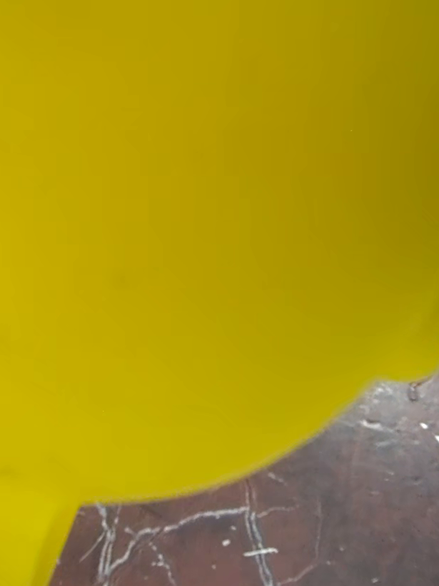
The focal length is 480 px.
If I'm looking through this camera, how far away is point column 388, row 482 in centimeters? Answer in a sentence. The distance between the lens and point column 388, row 482 is 15.8 cm.
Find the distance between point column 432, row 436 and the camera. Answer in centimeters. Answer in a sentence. Point column 432, row 436 is at a depth of 15.8 cm.
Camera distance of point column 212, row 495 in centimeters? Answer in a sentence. Seen from the camera, point column 212, row 495 lies at a depth of 15.1 cm.
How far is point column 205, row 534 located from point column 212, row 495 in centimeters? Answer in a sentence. In the real scene, point column 205, row 534 and point column 212, row 495 are separated by 1.2 cm, point to point.
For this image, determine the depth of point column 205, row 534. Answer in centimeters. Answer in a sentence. Measured from the camera, point column 205, row 534 is 15.4 cm away.
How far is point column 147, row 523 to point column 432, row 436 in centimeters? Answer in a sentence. From point column 147, row 523 to point column 432, row 436 it is 8.3 cm.
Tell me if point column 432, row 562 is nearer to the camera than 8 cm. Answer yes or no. no
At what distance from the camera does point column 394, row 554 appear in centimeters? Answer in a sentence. In this image, the depth of point column 394, row 554 is roughly 16.4 cm.
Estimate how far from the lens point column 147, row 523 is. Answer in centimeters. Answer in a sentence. Point column 147, row 523 sits 15.0 cm from the camera.
